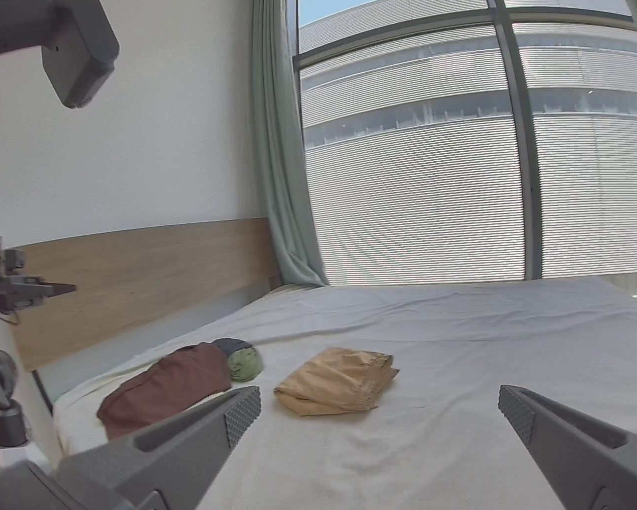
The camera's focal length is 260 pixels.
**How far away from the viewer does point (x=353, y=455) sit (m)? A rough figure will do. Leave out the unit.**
0.38

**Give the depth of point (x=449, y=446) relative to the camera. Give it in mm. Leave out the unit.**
334

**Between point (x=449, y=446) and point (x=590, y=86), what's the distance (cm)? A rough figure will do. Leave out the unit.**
186

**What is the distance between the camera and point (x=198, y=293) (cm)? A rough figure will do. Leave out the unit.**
126

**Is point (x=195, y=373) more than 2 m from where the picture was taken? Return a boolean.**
false

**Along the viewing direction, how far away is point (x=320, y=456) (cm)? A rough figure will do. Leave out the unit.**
40

